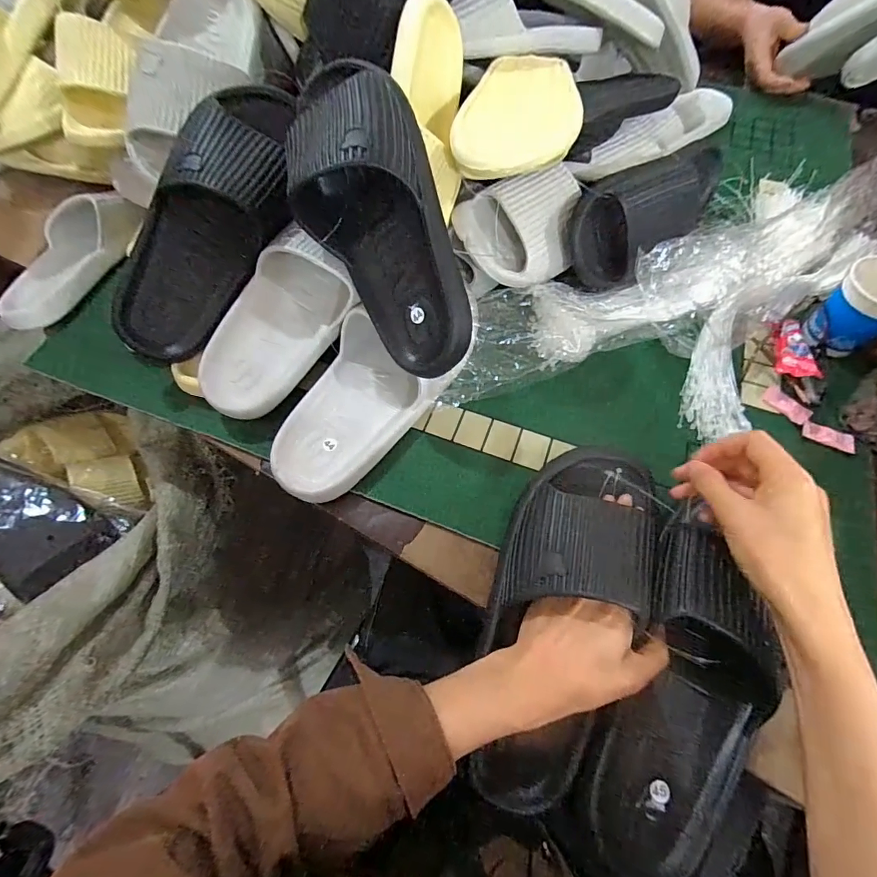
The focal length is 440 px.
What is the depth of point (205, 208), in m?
0.373
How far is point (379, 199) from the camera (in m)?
0.324
